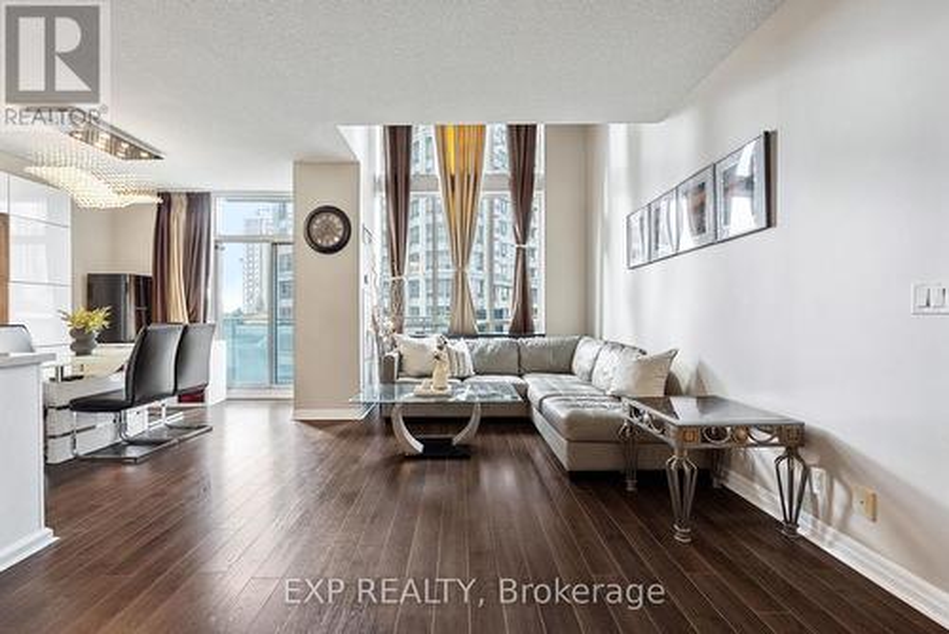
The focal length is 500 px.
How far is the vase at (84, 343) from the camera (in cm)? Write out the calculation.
Opposite edges: (83, 328), (83, 356)
Real span: about 23.1 cm
Apparent span = 356 - 328 = 28 px
Distance from the camera = focal length * real span / apparent span = 500 * 23.1 / 28 = 412.5 cm
